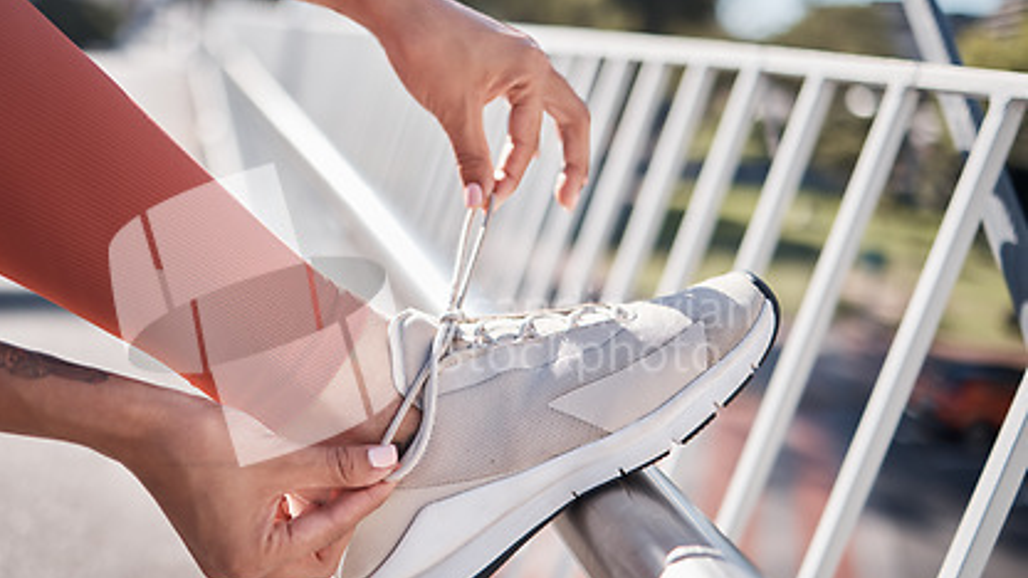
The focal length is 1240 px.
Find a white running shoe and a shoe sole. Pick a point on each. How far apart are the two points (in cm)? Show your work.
White running shoe: pixel (539, 431), depth ≈ 63.6 cm
Shoe sole: pixel (557, 492), depth ≈ 61.6 cm
Offset in the image plane ≈ 2.9 cm
Depth offset = 63.6 - 61.6 = 2.0 cm
Distance = √(offset in the image plane² + depth offset²) = √(2.9² + 2.0²) = 3.5 cm
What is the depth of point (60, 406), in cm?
56.1
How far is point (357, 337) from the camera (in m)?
0.637
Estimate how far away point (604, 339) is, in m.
0.661
